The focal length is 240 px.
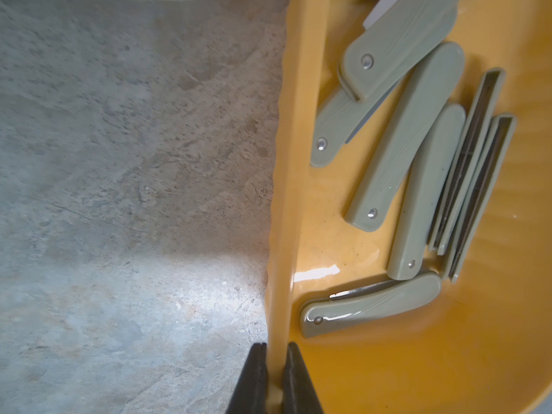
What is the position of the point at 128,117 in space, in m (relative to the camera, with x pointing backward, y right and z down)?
(-0.109, -0.067, -0.038)

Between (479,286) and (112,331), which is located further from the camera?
(479,286)

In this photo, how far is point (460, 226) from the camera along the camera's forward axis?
14.5 cm

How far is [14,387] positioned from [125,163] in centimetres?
12.6

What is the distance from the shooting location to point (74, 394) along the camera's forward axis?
126 mm

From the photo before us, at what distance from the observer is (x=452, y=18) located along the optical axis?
0.377 ft

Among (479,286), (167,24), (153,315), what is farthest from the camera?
(479,286)

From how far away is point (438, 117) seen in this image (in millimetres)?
129

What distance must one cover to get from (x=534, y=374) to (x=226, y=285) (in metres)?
0.170

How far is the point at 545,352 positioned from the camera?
0.393 ft

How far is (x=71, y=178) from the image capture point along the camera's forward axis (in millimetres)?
108

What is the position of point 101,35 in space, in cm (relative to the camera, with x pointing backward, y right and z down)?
(-10.2, -7.3, -6.7)

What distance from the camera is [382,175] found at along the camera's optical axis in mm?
129

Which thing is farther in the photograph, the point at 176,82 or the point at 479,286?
the point at 479,286

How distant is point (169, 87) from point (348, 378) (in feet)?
0.541

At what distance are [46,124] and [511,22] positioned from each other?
0.237 meters

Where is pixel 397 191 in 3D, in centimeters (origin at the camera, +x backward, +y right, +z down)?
(-14.0, 7.2, -0.8)

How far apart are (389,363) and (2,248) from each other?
8.13 inches

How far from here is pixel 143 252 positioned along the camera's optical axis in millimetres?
121

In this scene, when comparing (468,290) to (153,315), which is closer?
(153,315)

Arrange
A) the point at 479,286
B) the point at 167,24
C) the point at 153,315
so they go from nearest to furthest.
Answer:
the point at 167,24, the point at 153,315, the point at 479,286

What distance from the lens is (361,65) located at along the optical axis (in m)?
0.111

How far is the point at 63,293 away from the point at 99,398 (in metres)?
0.064
